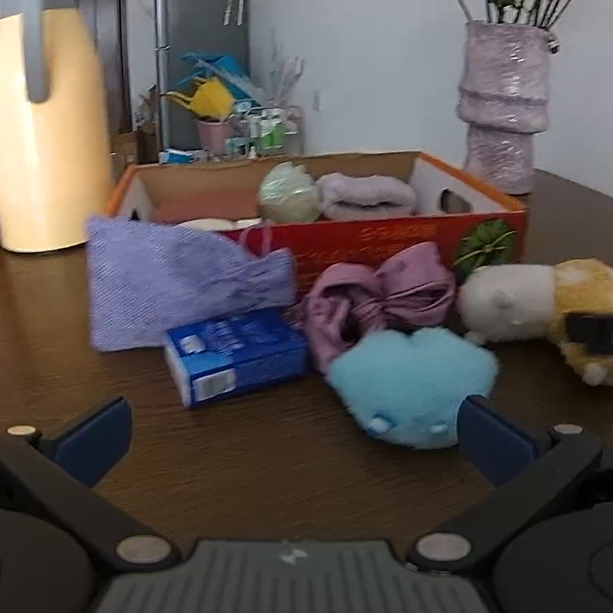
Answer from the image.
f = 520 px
Would the tall yellow jug overhang the gripper less than the blue carton at (236,354) does?
Answer: no
For a close-range photo scan at the same distance, which of the blue carton at (236,354) or the tall yellow jug would take fewer shots to cover completely?
Answer: the blue carton
Splitting the photo down the middle, which half would be wrong to throw away if the tall yellow jug is needed, left or right?
Answer: left
Does the tall yellow jug lie within pixel columns 0 to width / 2?
Answer: yes
